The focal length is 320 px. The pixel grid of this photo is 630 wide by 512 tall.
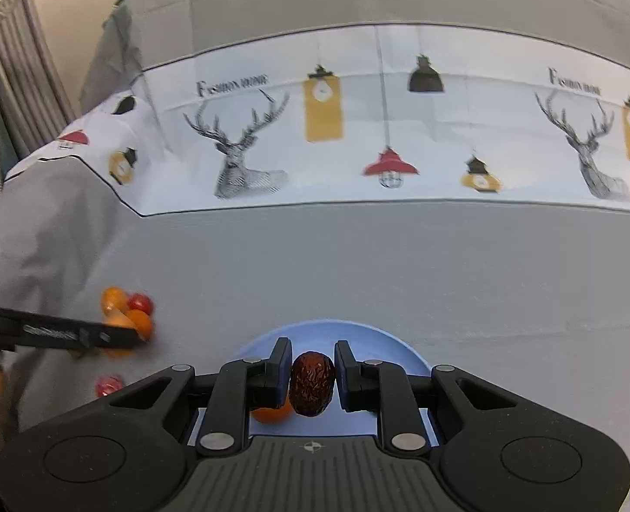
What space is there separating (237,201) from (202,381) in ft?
1.370

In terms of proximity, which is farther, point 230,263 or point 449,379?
point 230,263

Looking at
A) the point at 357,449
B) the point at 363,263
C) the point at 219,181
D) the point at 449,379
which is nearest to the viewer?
the point at 357,449

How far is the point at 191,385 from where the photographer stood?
0.084 m

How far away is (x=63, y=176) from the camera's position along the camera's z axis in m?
0.364

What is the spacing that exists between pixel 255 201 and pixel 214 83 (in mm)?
241

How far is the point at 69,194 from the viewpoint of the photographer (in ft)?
1.214

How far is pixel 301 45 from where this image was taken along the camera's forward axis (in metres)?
0.451

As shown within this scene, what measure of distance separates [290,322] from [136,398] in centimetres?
24.7

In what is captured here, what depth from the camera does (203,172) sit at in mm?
530

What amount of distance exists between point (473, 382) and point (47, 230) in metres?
0.487

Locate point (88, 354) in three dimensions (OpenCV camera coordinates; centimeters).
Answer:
(-27.4, 11.6, 30.9)

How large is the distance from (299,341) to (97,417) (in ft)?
0.761

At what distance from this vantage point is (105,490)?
0.034 meters

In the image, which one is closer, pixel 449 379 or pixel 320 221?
pixel 449 379

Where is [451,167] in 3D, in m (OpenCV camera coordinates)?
(0.204, -0.134, 0.444)

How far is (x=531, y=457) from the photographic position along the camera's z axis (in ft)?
0.140

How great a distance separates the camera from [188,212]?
0.483 metres

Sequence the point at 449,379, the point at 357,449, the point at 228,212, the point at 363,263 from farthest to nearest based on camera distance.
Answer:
the point at 228,212 → the point at 363,263 → the point at 449,379 → the point at 357,449

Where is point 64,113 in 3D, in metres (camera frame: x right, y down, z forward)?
(-0.777, -0.456, 0.713)

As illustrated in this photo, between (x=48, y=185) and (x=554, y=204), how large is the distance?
29.04 inches

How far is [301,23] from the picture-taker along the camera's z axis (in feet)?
1.417
